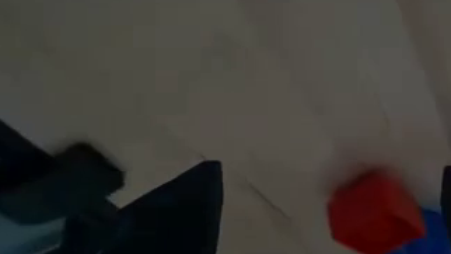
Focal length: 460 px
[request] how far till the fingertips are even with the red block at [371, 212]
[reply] Looks like 3.0 inches.
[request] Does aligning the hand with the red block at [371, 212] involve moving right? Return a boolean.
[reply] True
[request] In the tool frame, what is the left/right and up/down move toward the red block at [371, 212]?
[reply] The gripper should go 0.9 inches to the right and 2.4 inches down.
